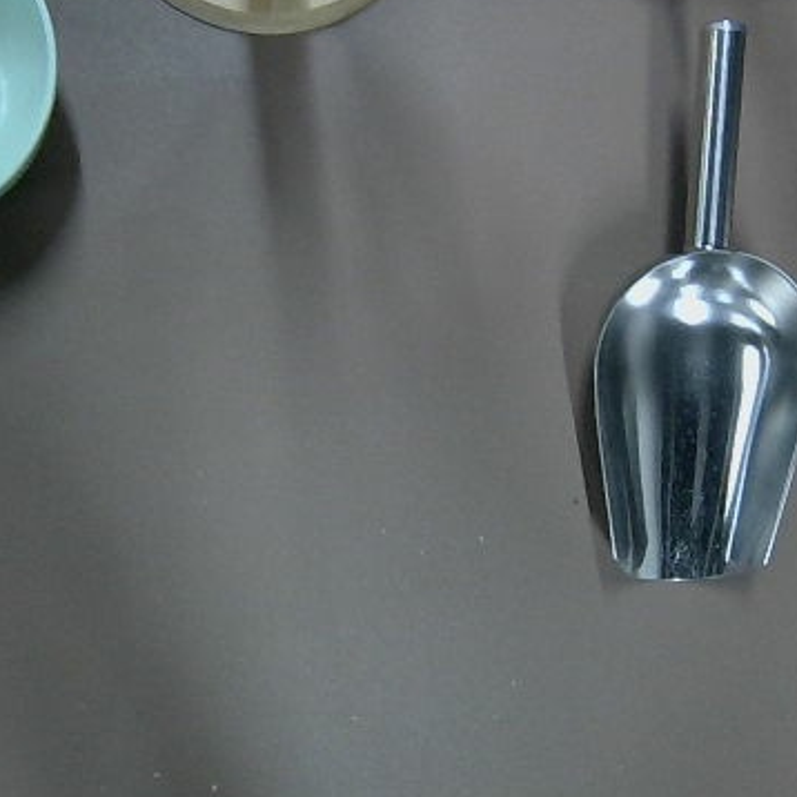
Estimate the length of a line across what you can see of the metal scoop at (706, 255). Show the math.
True size ≈ 21.8 cm
Opposite edges: (706, 63), (706, 577)
Apparent size = 577 - 63 = 514 px
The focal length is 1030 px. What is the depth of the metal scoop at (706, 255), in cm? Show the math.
Distance from the camera = focal length * true size / apparent size = 1030 * 21.8 / 514 = 43.7 cm
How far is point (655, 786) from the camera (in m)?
0.451
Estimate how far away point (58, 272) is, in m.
0.435
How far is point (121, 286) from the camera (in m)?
0.438
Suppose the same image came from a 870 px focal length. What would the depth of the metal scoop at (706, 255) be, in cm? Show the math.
Distance from the camera = focal length * true size / apparent size = 870 * 21.8 / 514 = 36.9 cm
